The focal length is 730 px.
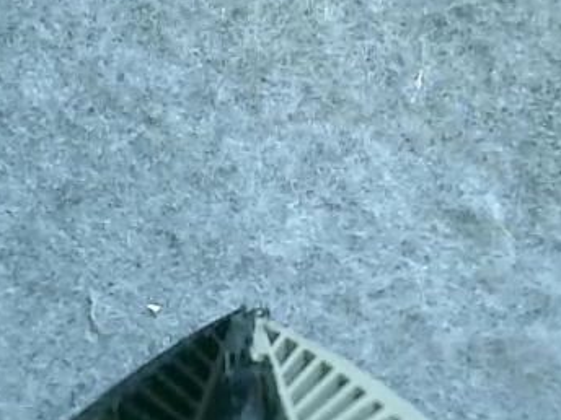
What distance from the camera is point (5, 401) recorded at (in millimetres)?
170

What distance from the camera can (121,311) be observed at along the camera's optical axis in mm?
168

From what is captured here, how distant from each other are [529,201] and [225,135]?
0.07 metres

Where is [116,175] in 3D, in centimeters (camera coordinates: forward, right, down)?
(17.0, -3.8, -0.8)

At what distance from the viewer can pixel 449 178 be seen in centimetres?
16.1

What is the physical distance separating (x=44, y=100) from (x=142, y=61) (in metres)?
0.03

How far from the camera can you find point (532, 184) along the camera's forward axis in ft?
0.52

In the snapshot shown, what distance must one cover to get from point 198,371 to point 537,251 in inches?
3.23

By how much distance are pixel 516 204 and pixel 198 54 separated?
0.08 metres

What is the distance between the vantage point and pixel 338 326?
0.16 metres

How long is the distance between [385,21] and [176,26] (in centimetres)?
4.8

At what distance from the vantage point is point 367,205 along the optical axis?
162mm

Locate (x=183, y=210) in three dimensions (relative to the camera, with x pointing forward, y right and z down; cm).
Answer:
(16.8, -2.2, 0.0)

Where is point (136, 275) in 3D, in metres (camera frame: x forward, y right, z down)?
(0.168, -0.033, 0.015)

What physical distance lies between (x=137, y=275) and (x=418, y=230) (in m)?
0.06

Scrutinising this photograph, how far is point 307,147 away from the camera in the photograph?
6.51 inches

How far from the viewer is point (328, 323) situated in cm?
16.2

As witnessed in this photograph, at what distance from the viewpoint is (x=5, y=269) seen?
17.2 cm
